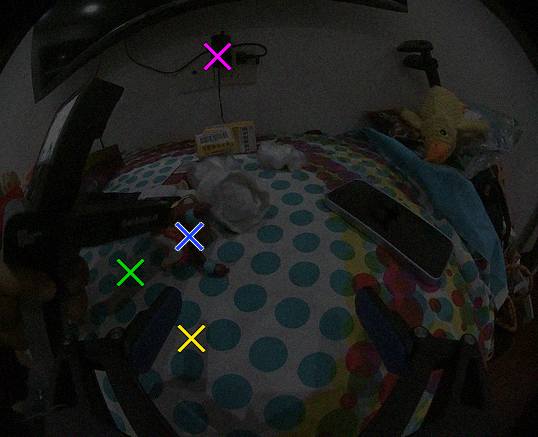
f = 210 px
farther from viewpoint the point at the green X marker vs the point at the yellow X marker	the point at the green X marker
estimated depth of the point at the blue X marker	15.9cm
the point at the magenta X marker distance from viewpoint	27.0cm
